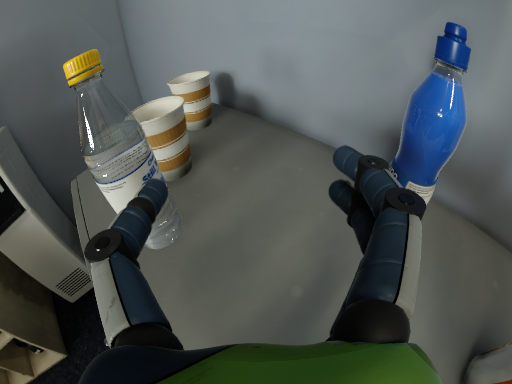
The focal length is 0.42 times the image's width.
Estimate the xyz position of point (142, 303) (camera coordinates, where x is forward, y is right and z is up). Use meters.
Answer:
(0.053, -0.035, -0.034)

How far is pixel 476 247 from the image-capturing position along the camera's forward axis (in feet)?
0.60

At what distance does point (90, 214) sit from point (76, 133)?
927mm

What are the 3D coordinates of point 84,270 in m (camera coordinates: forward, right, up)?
(0.852, -0.924, -0.423)

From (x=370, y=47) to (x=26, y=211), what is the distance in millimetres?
1181

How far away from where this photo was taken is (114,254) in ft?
0.23

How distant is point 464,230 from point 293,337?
283 millimetres

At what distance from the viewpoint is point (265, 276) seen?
20.6 cm

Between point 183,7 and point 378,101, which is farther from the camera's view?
point 183,7

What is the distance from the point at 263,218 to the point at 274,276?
7.6 centimetres

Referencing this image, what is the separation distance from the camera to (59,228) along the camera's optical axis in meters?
0.75

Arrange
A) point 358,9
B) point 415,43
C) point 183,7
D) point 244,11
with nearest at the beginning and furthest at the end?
point 415,43 → point 358,9 → point 244,11 → point 183,7

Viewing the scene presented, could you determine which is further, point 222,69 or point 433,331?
point 222,69

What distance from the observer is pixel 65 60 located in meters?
0.60

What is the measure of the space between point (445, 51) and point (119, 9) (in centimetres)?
127.6

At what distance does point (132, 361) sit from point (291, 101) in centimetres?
40.8

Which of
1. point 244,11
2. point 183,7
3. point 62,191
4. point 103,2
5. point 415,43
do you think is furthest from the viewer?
point 62,191

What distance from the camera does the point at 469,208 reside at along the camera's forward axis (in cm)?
20.9

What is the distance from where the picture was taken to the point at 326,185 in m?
0.29

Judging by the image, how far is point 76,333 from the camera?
0.73m

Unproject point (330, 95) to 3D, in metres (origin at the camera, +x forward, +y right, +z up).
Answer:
(0.307, 0.119, 0.154)

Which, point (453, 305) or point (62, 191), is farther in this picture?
point (62, 191)

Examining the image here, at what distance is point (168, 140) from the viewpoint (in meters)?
0.27
